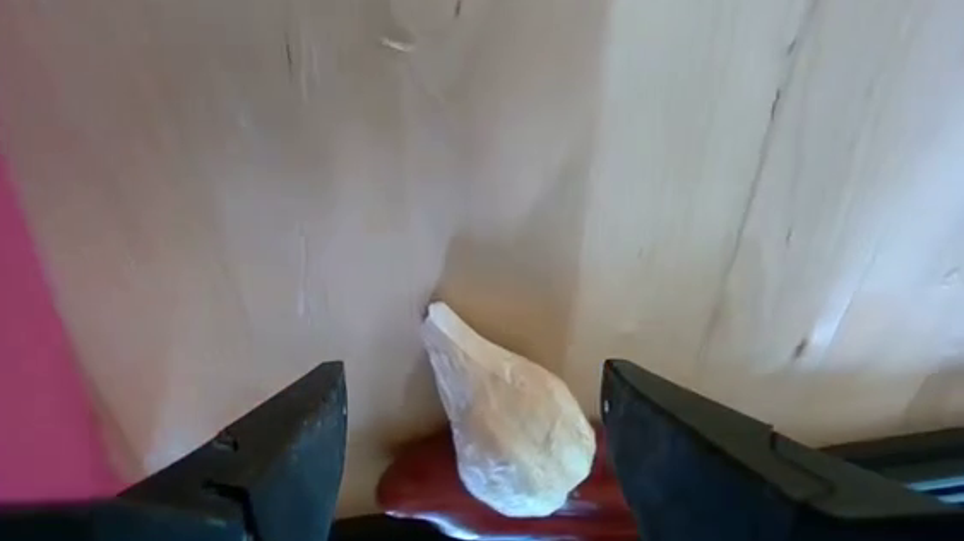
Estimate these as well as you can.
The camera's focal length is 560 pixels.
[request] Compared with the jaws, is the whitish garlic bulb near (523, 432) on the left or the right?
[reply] Right.
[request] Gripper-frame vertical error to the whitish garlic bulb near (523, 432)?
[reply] 1.3 inches down.
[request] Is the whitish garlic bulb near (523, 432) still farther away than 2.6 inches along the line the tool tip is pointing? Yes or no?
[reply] No.
